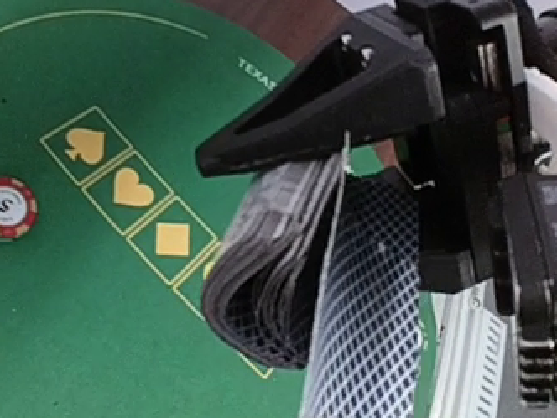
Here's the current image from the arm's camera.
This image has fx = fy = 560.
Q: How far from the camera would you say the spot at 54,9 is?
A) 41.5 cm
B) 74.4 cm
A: A) 41.5 cm
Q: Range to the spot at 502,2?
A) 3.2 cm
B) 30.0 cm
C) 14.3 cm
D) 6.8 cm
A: C) 14.3 cm
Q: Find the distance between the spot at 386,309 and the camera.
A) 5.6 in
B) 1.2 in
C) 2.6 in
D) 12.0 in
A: A) 5.6 in
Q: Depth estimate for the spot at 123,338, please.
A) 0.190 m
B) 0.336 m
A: B) 0.336 m
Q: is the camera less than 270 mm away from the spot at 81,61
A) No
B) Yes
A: A) No
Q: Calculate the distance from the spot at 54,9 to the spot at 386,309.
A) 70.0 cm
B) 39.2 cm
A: B) 39.2 cm
